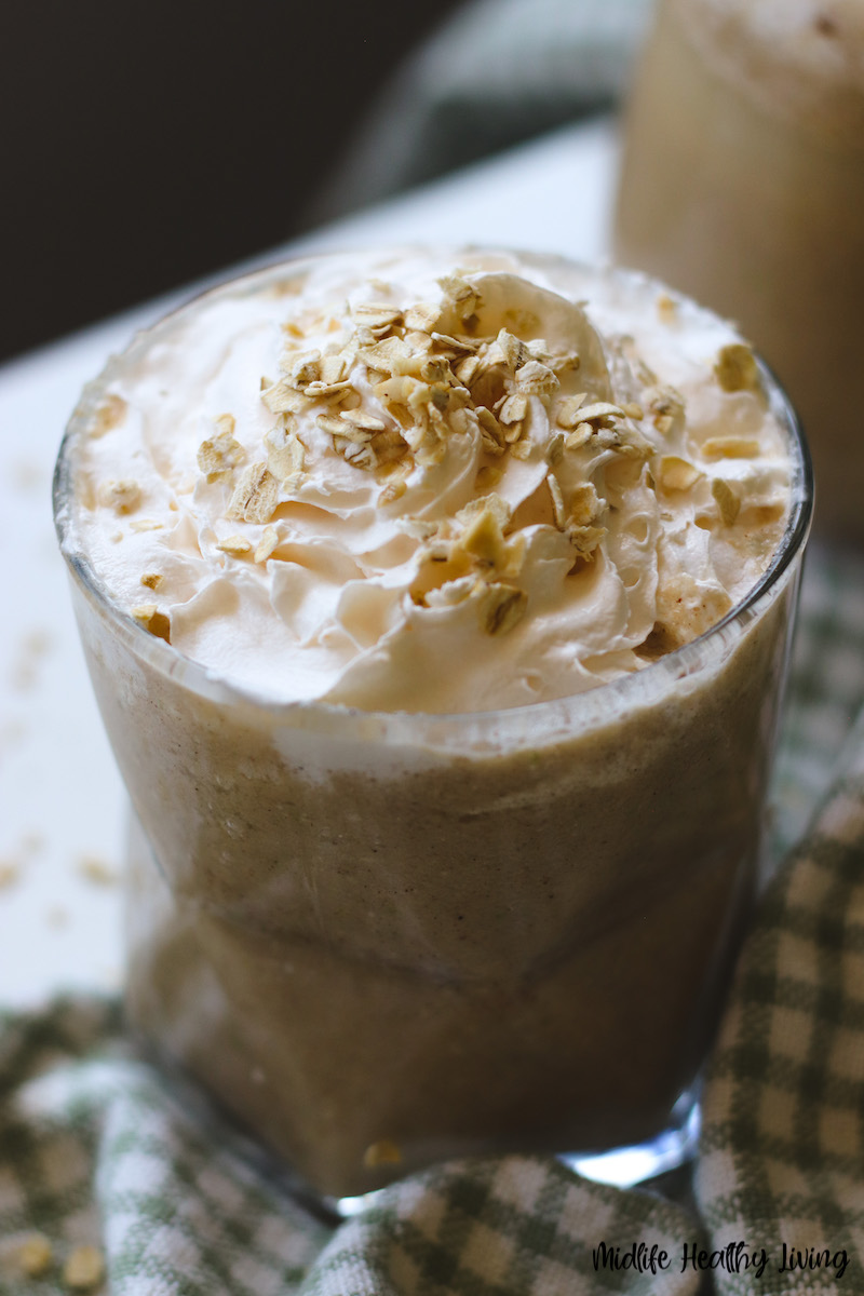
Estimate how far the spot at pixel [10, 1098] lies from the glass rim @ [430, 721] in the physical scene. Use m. 0.106
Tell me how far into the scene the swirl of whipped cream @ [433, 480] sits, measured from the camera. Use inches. 8.9
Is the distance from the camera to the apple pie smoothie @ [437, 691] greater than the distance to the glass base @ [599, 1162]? no
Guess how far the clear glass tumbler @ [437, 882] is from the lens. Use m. 0.232
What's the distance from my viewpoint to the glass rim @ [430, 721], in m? 0.215
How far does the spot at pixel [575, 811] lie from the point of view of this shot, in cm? 22.7
